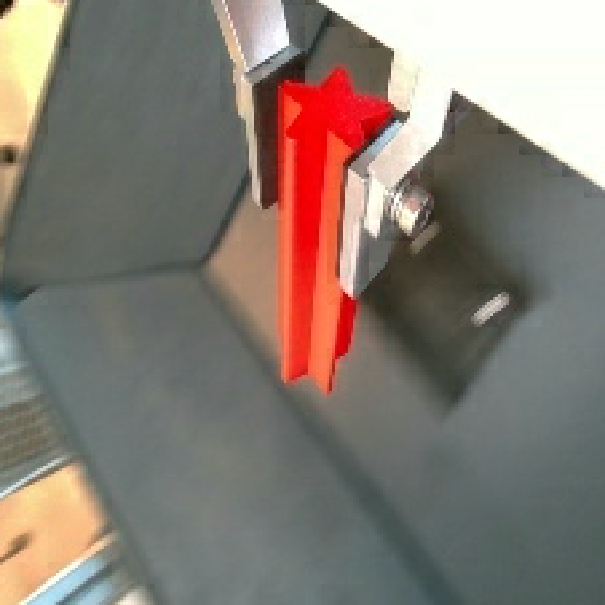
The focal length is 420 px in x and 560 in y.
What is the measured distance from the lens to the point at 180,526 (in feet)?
1.36

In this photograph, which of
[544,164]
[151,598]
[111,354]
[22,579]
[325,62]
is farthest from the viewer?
[22,579]

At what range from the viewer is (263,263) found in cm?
48.5

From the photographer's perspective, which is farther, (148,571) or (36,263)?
(36,263)

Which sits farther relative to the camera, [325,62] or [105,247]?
[105,247]

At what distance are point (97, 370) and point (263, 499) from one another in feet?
0.70

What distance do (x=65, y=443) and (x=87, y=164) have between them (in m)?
0.22

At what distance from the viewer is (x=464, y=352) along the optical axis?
0.39m

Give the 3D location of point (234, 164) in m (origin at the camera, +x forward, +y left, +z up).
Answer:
(0.473, 0.077, 0.117)

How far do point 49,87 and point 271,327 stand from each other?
0.966 feet

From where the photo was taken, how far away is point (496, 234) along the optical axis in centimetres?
37.4

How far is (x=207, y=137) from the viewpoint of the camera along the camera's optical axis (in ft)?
1.50

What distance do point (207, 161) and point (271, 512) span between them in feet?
0.96

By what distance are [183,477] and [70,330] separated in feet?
0.62

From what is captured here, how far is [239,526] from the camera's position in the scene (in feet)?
1.37

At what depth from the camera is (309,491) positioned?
0.44m

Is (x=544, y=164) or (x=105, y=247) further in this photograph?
(x=105, y=247)

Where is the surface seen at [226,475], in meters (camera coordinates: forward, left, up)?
(0.435, 0.080, -0.136)

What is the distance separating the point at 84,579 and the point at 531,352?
0.46 m

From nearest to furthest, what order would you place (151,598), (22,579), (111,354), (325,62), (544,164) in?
1. (544,164)
2. (151,598)
3. (325,62)
4. (111,354)
5. (22,579)

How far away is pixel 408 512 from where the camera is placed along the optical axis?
42.8 cm

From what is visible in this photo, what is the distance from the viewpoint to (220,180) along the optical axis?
1.567 ft

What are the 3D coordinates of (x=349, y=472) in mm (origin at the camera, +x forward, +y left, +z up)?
(450, -50, -138)
